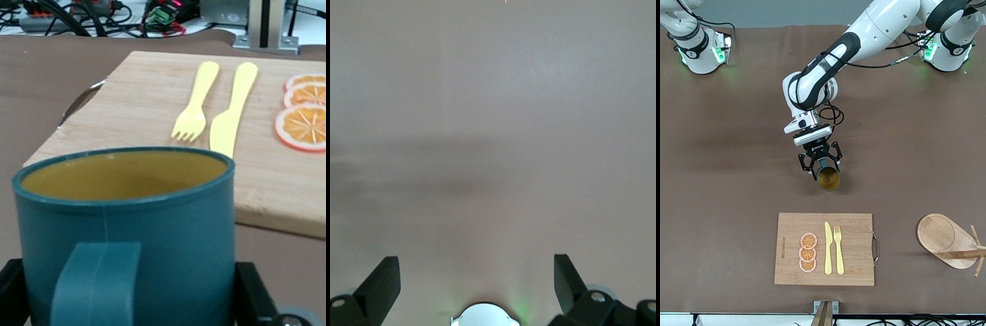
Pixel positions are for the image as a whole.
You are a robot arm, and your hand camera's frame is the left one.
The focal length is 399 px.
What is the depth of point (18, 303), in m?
0.139
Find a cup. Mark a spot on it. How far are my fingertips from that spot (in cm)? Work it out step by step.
Where the fingertips would meet: at (132, 288), depth ~ 16.4 cm
Cup: at (165, 236), depth ~ 11.1 cm
Forward = object depth - fingertip depth = 11.1 - 16.4 = -5.3 cm
Right of the fingertips ~ 1.3 cm
Down from the fingertips ~ -3.5 cm
Distance = sqrt(forward**2 + right**2 + down**2) = sqrt((-5.3)**2 + 1.3**2 + (-3.5)**2) = 6.5 cm
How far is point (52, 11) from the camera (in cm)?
61.5
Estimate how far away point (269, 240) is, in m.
0.257
